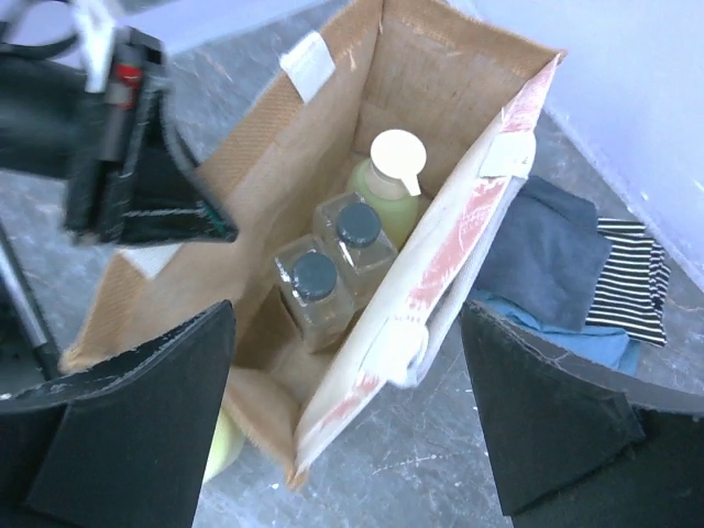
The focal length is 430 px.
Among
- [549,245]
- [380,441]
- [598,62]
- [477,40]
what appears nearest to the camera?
[477,40]

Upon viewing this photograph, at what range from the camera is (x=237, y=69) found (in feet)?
1.95

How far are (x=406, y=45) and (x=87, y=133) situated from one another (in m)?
0.26

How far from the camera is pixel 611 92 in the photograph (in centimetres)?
55.3

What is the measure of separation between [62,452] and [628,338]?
550 millimetres

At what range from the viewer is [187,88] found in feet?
1.89

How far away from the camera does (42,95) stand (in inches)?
7.52

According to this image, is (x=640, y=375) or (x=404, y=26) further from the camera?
(x=640, y=375)

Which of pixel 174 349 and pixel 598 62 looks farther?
pixel 598 62

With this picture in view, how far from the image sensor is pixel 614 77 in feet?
1.77

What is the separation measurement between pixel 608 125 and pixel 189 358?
2.120ft

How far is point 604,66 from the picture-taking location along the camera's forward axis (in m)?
0.54

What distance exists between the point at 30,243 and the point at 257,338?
0.943 ft

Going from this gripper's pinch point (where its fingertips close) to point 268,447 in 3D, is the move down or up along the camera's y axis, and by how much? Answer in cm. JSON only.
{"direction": "down", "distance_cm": 7.6}

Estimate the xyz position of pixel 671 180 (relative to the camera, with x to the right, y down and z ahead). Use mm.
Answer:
(409, -108, 544)

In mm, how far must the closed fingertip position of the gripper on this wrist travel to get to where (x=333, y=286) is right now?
174

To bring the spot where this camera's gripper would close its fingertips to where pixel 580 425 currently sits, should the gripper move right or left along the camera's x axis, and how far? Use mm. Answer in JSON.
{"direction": "right", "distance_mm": 41}

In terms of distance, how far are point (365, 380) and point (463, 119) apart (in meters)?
0.27

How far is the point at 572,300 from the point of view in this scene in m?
0.48

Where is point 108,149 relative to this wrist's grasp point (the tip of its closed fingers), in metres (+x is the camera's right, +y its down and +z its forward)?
(-0.113, -0.071, 0.050)

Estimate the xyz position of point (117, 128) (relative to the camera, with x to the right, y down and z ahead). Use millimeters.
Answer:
(-109, -64, 198)

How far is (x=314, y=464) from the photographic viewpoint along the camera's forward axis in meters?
0.44

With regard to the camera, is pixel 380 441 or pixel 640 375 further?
pixel 640 375

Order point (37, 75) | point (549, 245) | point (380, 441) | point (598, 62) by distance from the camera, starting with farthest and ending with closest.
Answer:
point (598, 62) → point (549, 245) → point (380, 441) → point (37, 75)

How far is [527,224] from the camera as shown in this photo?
0.50 metres

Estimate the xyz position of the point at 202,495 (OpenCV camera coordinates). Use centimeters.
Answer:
(-14.8, 22.9, 42.3)

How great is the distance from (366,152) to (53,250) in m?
0.38
